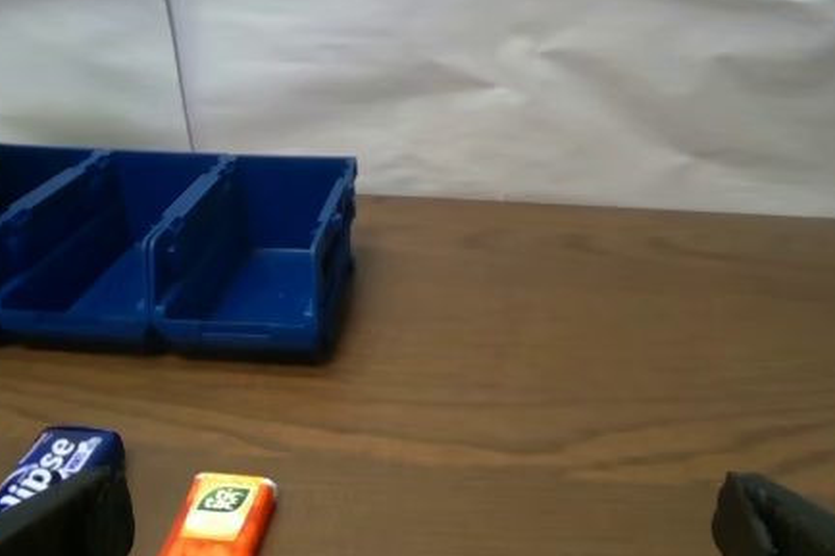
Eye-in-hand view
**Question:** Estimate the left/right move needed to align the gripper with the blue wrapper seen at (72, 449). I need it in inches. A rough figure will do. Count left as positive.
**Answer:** 7

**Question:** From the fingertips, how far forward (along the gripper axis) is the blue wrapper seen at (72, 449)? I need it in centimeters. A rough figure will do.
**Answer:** 14

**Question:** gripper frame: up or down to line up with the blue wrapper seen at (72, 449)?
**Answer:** down

